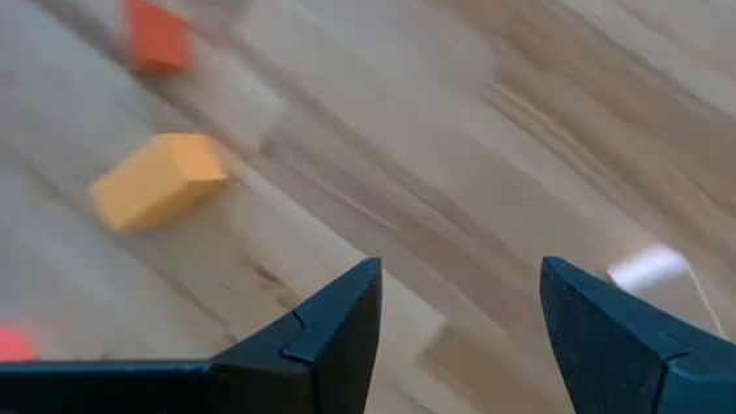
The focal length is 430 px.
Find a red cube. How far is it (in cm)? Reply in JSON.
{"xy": [157, 33], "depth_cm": 23.1}
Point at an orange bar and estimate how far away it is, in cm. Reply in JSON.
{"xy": [157, 180], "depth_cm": 22.3}
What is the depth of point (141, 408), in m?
0.036
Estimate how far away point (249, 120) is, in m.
0.242
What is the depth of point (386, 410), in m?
0.242
